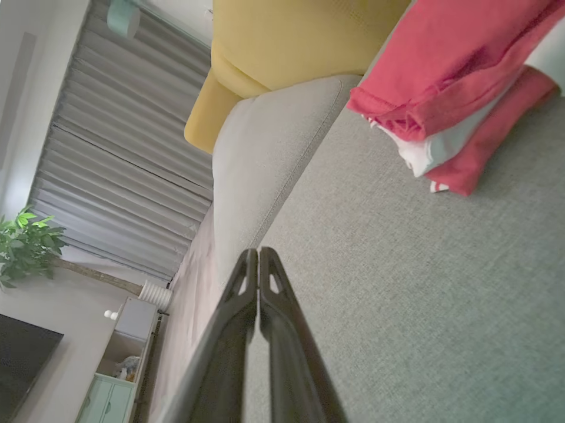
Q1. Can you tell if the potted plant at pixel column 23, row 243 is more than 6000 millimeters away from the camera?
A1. No.

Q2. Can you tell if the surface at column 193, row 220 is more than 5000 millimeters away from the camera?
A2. No.

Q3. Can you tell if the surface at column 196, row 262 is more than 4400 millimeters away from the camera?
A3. No.

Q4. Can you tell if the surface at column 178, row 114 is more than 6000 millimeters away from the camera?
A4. No.

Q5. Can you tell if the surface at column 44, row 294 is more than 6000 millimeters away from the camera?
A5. No.

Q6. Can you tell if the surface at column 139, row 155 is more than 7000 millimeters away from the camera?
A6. No.

